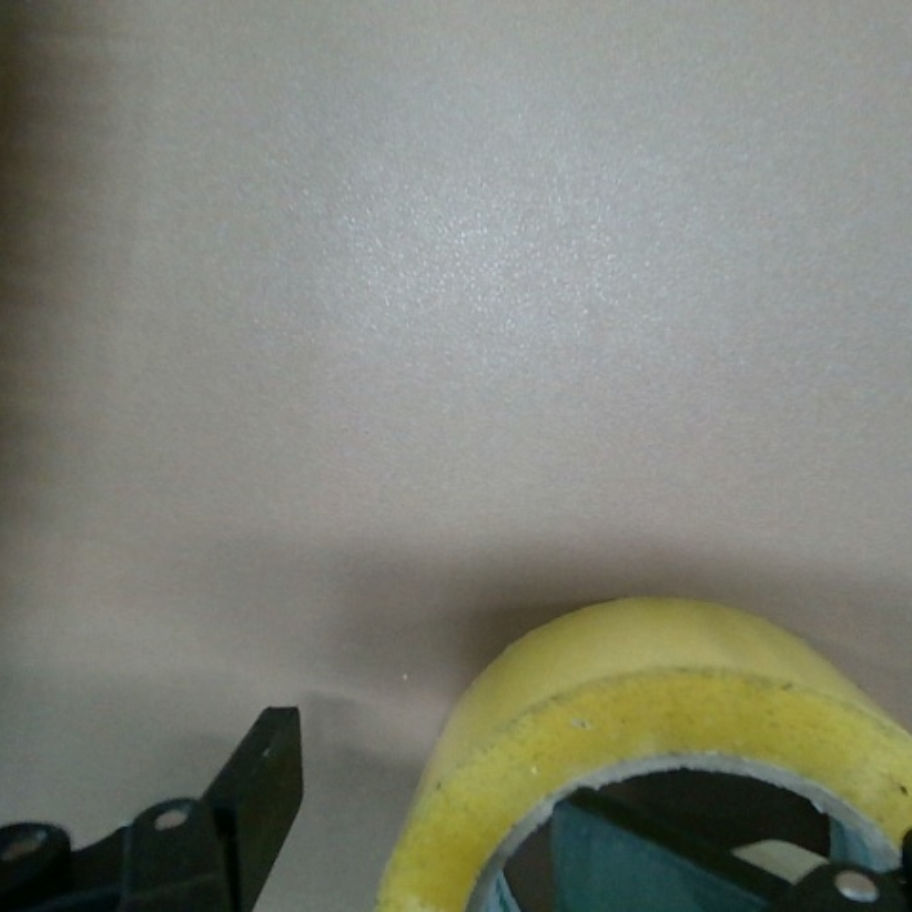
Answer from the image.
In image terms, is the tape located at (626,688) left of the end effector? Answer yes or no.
No
